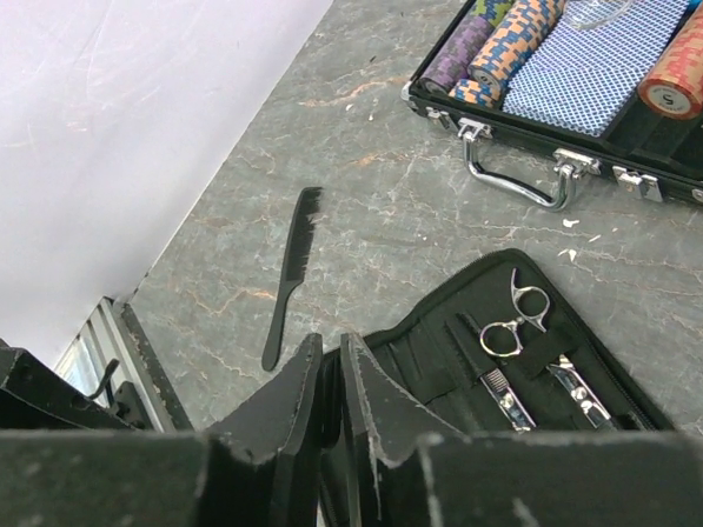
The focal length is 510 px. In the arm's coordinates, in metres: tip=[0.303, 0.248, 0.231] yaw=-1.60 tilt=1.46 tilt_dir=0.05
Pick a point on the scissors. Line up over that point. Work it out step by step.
Scissors: pixel (562, 369)
Going straight down, the gripper lands at: (559, 469)
Offset right in the picture ~ 0.018 m
Offset up in the picture ~ 0.053 m
Picture right, in the arm's axes = (cos(yaw), sin(yaw)) = (cos(-1.60), sin(-1.60)) = (-0.029, -1.000)
Picture up, in the arm's axes = (-sin(yaw), cos(yaw)) = (1.000, -0.029)
Move = offset right * picture right + offset up * picture up = 0.018 * (-0.029, -1.000) + 0.053 * (1.000, -0.029) = (0.052, -0.020) m
Goal = tip + move = (0.303, 0.248) + (0.052, -0.020) = (0.355, 0.228) m
Distance to move = sqrt(0.052**2 + (-0.020)**2) = 0.056 m
Lined up to begin with (within 0.02 m)? 0.056 >= 0.02, so no
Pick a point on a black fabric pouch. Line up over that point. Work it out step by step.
Black fabric pouch: pixel (433, 359)
Going straight down, the gripper lands at: (559, 469)
Offset right in the picture ~ -0.070 m
Offset up in the picture ~ 0.085 m
Picture right, in the arm's axes = (cos(yaw), sin(yaw)) = (cos(-1.60), sin(-1.60)) = (-0.029, -1.000)
Picture up, in the arm's axes = (-sin(yaw), cos(yaw)) = (1.000, -0.029)
Move = offset right * picture right + offset up * picture up = -0.070 * (-0.029, -1.000) + 0.085 * (1.000, -0.029) = (0.087, 0.068) m
Goal = tip + move = (0.303, 0.248) + (0.087, 0.068) = (0.390, 0.316) m
Distance to move = sqrt(0.087**2 + 0.068**2) = 0.110 m
Lined up to begin with (within 0.02 m)? 0.110 >= 0.02, so no
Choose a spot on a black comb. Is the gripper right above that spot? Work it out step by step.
Black comb: pixel (303, 222)
Going straight down, the gripper lands at: (559, 469)
Offset right in the picture ~ -0.206 m
Offset up in the picture ~ 0.280 m
Picture right, in the arm's axes = (cos(yaw), sin(yaw)) = (cos(-1.60), sin(-1.60)) = (-0.029, -1.000)
Picture up, in the arm's axes = (-sin(yaw), cos(yaw)) = (1.000, -0.029)
Move = offset right * picture right + offset up * picture up = -0.206 * (-0.029, -1.000) + 0.280 * (1.000, -0.029) = (0.286, 0.198) m
Goal = tip + move = (0.303, 0.248) + (0.286, 0.198) = (0.589, 0.446) m
Distance to move = sqrt(0.286**2 + 0.198**2) = 0.348 m
Lined up (within 0.02 m)? 0.348 >= 0.02, so no
